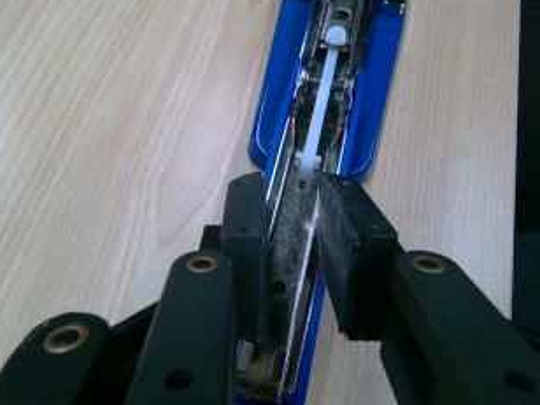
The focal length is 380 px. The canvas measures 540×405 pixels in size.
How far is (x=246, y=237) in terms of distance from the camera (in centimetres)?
7.6

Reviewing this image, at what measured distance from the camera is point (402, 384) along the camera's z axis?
0.234 feet

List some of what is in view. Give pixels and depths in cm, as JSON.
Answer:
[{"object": "stapler", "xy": [328, 86], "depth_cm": 13.1}]

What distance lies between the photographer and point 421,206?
6.01 inches

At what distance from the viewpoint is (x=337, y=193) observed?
0.293 ft

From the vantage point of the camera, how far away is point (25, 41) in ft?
0.59

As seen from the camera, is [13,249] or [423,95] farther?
[423,95]

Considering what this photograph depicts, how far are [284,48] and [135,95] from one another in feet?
0.23

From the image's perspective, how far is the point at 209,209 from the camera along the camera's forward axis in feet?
0.49

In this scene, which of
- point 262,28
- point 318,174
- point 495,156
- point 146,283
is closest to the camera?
point 318,174

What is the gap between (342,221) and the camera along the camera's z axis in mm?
82

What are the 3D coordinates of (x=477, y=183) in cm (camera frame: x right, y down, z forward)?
(8.4, -0.8, 15.7)

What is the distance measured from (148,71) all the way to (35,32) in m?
0.06

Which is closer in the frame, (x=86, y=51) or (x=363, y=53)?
(x=363, y=53)

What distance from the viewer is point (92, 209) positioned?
0.15m

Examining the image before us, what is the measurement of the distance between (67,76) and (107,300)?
0.11 metres

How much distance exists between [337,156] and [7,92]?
0.16 meters

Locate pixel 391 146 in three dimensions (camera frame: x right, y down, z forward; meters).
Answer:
(0.051, -0.024, 0.162)
